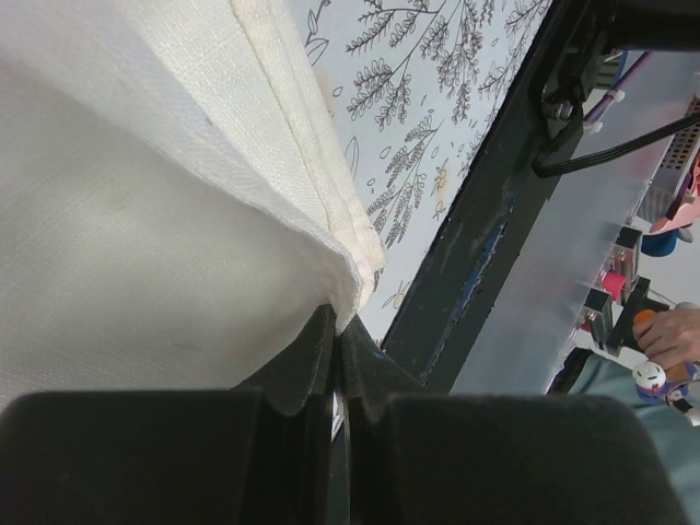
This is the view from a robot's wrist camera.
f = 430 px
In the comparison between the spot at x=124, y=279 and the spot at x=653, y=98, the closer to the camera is the spot at x=124, y=279.
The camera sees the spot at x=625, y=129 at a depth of 43.8 cm.
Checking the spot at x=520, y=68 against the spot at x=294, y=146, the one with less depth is the spot at x=294, y=146.
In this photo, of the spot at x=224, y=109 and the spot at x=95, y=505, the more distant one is the spot at x=224, y=109.
